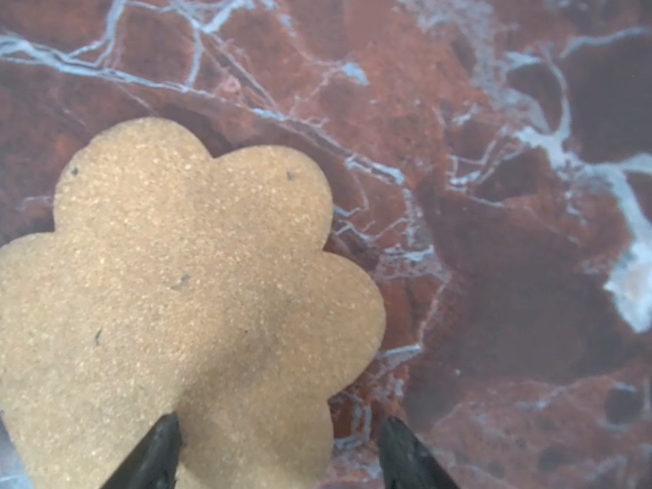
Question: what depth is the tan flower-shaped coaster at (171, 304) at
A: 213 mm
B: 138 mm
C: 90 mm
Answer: C

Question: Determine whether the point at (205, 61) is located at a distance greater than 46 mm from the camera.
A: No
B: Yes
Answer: B

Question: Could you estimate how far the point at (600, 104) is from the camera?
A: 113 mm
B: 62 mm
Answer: A

